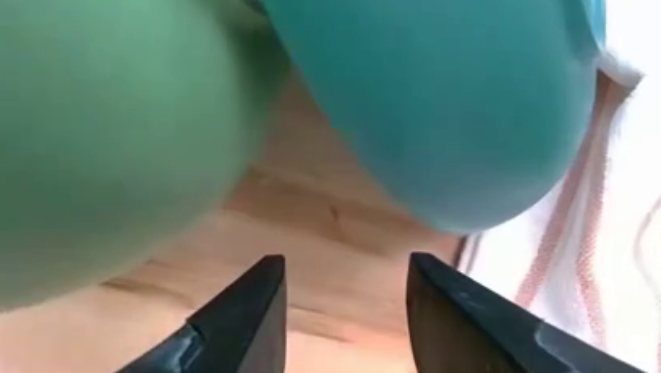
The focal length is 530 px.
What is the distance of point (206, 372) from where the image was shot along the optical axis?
0.06 meters

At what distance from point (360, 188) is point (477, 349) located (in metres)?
0.14

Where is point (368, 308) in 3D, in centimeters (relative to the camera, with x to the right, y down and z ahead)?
(1.4, 4.4, 19.2)

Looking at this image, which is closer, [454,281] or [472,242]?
[454,281]

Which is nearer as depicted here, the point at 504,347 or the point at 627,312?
the point at 504,347

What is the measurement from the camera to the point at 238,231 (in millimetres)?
182

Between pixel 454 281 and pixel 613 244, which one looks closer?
pixel 454 281

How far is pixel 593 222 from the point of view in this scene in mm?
218

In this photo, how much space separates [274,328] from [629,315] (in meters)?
0.20

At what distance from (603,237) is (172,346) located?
20.5cm

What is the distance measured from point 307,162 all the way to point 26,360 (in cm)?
11.3

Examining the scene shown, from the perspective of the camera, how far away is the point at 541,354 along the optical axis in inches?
2.51

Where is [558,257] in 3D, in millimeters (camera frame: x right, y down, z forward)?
(91, 28, 214)

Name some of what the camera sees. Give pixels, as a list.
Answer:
- teal plate (436, 41)

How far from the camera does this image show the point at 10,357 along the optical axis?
0.473 feet

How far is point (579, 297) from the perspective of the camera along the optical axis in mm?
205

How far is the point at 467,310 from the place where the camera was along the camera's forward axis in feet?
0.25

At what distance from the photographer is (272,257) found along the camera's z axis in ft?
0.33
